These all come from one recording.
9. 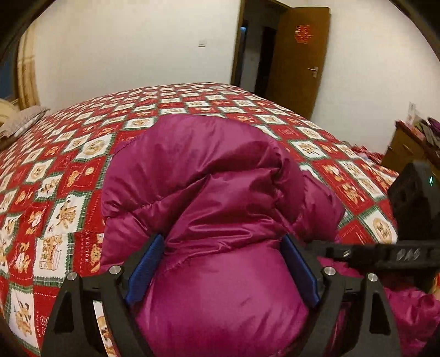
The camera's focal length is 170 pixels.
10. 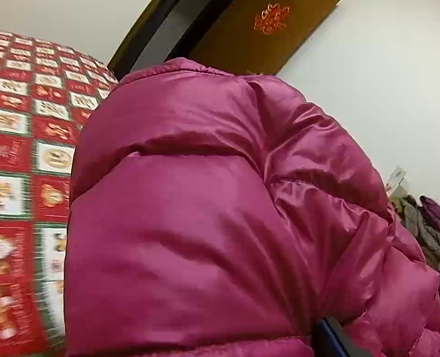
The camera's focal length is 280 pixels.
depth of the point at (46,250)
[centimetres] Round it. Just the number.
23

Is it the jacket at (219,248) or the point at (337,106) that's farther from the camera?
point at (337,106)

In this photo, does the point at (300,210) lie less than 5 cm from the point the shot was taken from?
No

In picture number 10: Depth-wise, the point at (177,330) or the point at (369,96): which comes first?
point at (177,330)

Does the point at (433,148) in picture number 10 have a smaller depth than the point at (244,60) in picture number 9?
Yes

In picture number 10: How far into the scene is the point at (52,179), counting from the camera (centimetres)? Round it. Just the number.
32

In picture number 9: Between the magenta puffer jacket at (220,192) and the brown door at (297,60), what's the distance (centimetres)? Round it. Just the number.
259

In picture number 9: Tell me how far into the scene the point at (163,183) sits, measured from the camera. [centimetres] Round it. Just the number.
11

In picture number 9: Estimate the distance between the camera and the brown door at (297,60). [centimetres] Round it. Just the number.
167

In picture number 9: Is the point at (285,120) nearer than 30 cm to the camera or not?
No

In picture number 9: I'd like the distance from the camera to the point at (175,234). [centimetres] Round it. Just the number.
10

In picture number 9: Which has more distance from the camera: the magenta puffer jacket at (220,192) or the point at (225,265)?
magenta puffer jacket at (220,192)

